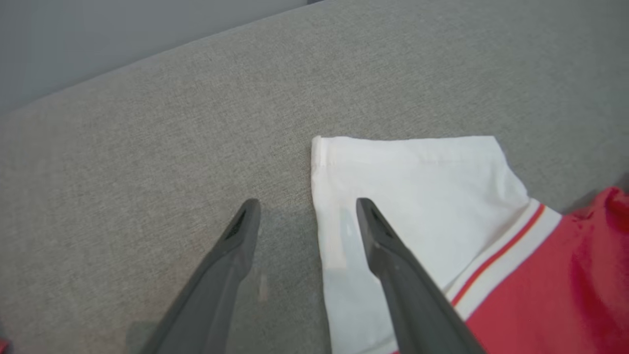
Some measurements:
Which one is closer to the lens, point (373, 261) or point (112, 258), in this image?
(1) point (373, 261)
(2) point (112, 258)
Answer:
1
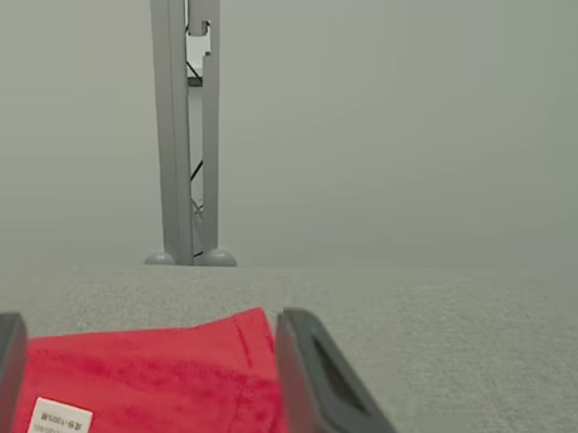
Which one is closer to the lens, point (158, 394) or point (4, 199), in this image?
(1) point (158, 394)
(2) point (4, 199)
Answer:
1
